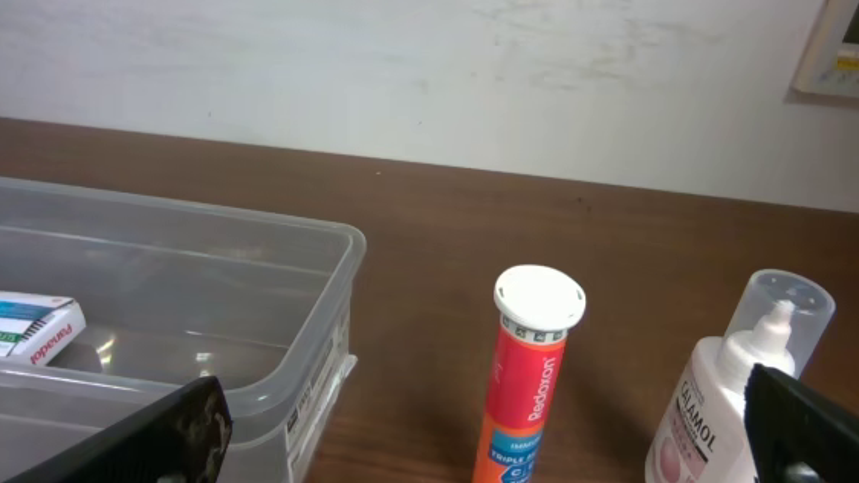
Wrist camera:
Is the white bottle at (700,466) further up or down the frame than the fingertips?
down
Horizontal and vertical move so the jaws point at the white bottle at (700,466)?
right by 103 millimeters, down by 118 millimeters
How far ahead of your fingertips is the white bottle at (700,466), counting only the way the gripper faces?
approximately 82 millimeters
